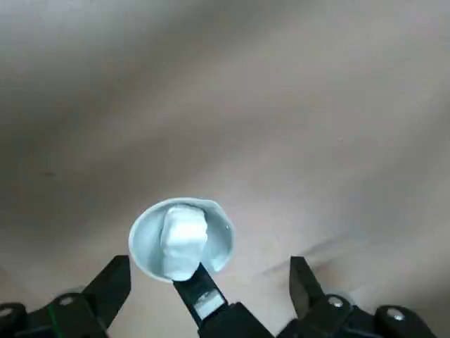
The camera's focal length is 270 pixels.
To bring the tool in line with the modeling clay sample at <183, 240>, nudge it left.
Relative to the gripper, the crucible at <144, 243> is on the left.
